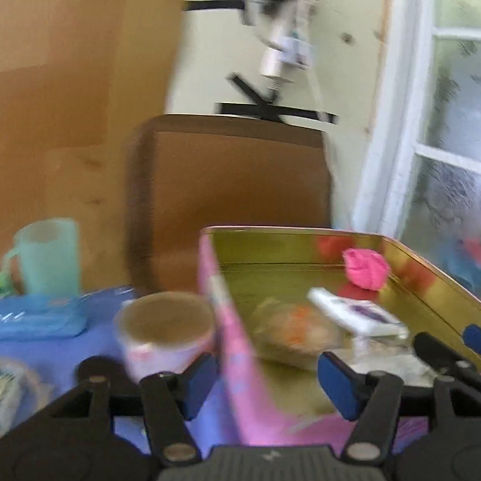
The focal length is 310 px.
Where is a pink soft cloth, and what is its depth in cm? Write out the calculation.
Location: (366, 268)
Edges: (360, 287), (369, 249)
Span in the image = √((369 - 360)² + (287 - 249)²) = 39 px
Physical span ≈ 5.7 cm
Depth = focal length · physical span / span in the image = 310 · 5.7 / 39 = 45.3 cm
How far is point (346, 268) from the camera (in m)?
0.50
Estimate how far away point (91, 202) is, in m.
0.38
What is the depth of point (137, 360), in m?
0.22
